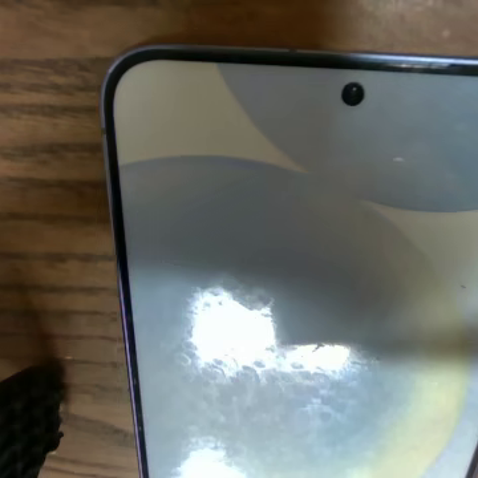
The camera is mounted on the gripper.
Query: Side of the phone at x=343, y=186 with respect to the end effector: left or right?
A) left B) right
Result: B
